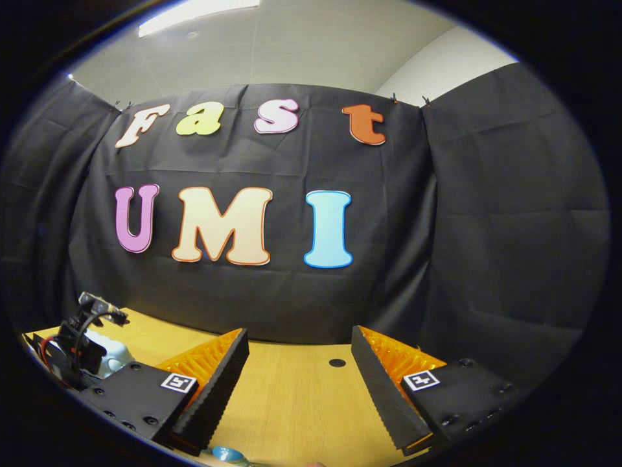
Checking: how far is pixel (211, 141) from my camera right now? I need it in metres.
0.730 m

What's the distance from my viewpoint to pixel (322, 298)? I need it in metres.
0.713 m

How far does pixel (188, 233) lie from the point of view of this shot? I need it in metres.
0.658 m

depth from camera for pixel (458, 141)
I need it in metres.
0.655 m

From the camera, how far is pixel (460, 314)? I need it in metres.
0.585 m

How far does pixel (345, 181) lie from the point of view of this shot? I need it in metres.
0.779 m

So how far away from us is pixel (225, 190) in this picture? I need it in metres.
0.709 m

